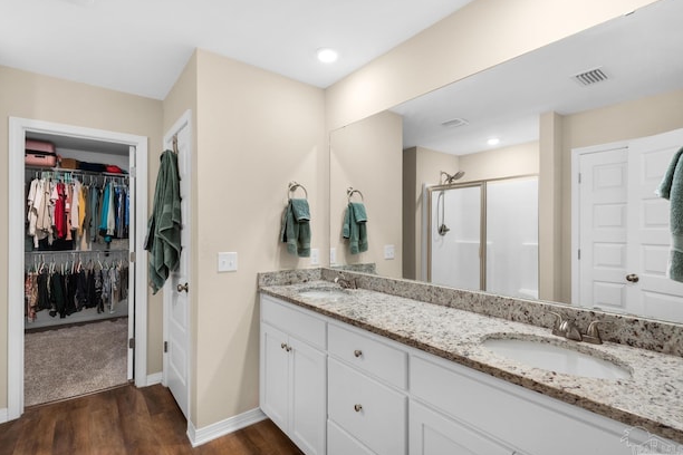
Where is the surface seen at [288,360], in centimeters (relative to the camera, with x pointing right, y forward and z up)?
(-30, 193, -76)

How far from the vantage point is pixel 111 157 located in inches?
188

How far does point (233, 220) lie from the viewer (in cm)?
214

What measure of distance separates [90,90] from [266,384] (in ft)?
8.04

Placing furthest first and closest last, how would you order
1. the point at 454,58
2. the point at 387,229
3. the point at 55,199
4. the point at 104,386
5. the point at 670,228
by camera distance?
the point at 55,199 > the point at 104,386 > the point at 387,229 > the point at 454,58 > the point at 670,228

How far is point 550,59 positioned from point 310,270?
5.97ft

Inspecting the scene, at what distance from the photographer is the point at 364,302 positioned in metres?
1.84

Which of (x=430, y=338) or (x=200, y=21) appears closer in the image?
(x=430, y=338)

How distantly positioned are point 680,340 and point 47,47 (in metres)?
3.25

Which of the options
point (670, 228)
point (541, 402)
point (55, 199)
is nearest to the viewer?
point (541, 402)

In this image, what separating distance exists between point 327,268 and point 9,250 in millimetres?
2097

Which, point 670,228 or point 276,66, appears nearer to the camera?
point 670,228

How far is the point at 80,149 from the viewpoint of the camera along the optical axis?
4520 mm

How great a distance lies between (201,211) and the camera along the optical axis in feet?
6.59

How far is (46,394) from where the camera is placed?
252cm

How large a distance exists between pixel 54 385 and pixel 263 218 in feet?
7.37

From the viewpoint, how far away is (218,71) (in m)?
2.10

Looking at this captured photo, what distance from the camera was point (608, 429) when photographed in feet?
2.56

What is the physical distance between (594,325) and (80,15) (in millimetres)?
2652

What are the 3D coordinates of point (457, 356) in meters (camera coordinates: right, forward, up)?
(0.36, 1.06, -0.40)

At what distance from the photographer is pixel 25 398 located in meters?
2.44

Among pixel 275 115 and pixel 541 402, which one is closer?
pixel 541 402

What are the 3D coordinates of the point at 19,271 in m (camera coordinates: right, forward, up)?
(-2.14, 2.22, -0.29)
